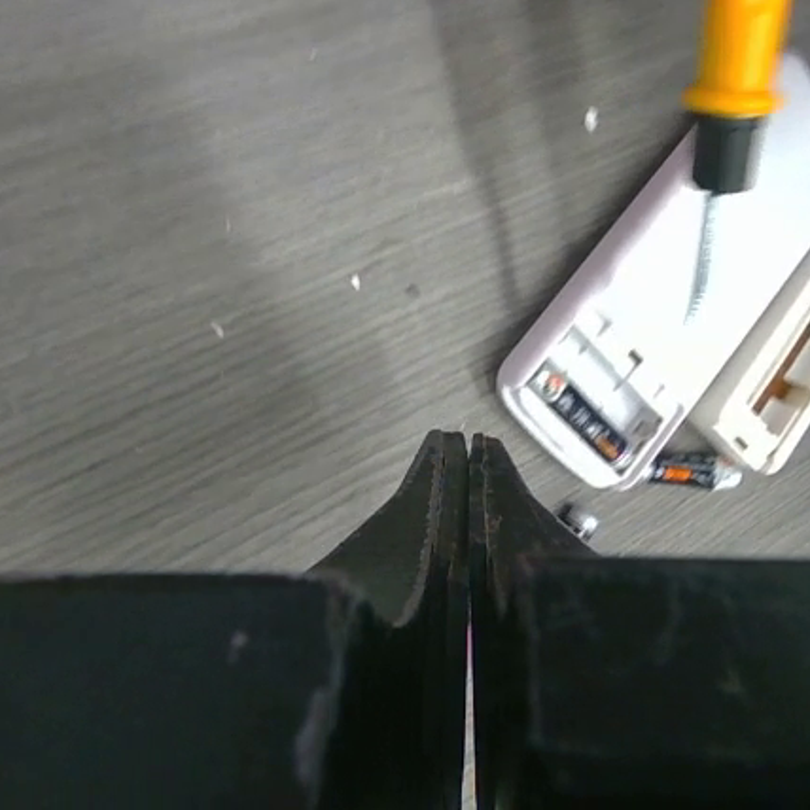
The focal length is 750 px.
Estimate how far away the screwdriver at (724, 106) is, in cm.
14.7
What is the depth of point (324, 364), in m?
0.185
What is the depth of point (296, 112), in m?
0.171
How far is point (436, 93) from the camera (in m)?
0.185
